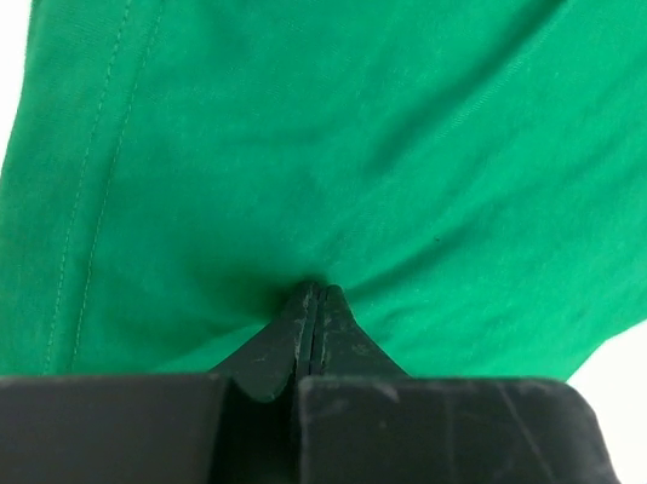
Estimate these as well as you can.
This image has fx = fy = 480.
1. Determine the distance from the spot at pixel (356,270) to the spot at pixel (427,194). Report lengths in millimeters.
32
2. Verify: the spot at pixel (135,82) has smaller depth from the camera than the spot at pixel (427,194). (Y/N)
Y.
3. If you measured straight from the spot at pixel (257,47) to the spot at pixel (284,238) with a ruler, what would you get in millimeters?
51
